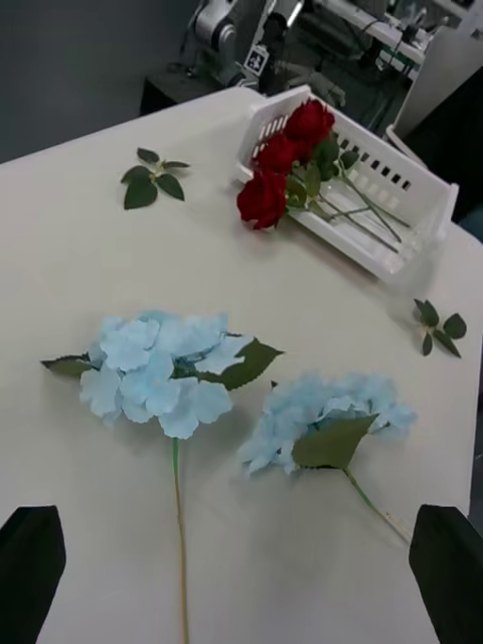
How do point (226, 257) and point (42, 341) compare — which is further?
point (226, 257)

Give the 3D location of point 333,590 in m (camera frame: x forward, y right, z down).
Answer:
(0.348, 0.084, 0.239)

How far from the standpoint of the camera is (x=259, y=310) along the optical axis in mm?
525

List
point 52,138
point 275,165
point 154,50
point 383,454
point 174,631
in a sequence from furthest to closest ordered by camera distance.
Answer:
point 154,50
point 52,138
point 275,165
point 383,454
point 174,631

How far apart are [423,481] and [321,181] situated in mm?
567

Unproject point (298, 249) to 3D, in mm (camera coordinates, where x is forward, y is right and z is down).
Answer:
(641, 96, -119)

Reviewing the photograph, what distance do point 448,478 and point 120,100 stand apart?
2.634 metres

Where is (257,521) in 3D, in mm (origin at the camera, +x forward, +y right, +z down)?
(360, 16, 183)

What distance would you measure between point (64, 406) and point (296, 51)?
414.2cm

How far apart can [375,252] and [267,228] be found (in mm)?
211

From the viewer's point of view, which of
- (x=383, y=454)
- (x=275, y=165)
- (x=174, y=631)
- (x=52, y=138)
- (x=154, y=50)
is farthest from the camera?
(x=154, y=50)

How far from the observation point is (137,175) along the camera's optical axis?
595 mm

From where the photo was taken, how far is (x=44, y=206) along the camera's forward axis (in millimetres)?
498

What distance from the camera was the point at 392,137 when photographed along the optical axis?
143.0 cm

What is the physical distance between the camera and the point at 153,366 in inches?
12.26

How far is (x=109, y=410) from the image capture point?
30.4cm

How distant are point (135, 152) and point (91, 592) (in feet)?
1.950

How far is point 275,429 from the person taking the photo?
375 millimetres

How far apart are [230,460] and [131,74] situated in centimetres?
294.2

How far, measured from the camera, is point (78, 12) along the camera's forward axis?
287.4 cm

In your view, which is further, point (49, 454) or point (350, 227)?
point (350, 227)

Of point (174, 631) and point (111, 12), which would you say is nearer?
point (174, 631)

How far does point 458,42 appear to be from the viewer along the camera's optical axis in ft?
4.044
